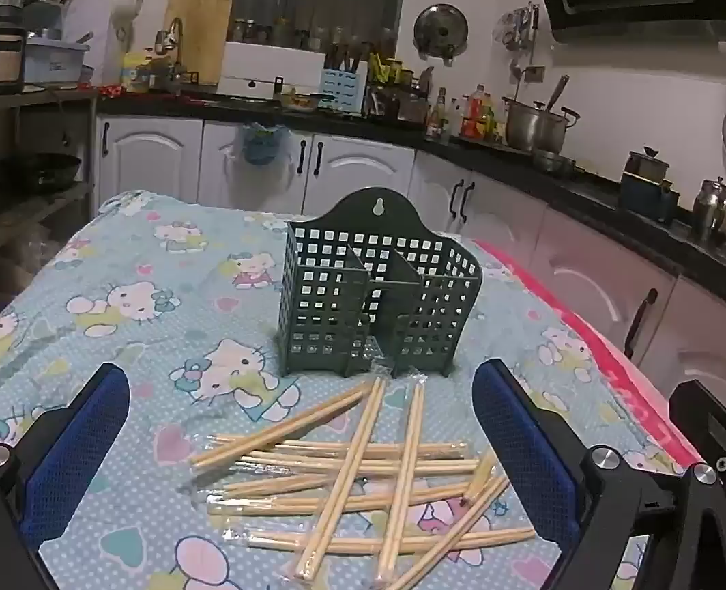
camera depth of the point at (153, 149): 134.6 cm
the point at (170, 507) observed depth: 21.6 cm
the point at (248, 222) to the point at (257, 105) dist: 113.7 cm
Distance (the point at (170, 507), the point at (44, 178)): 132.5 cm
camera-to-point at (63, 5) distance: 104.7 cm
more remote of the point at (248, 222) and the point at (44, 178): the point at (44, 178)
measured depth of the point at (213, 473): 25.2 cm
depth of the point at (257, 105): 162.7 cm
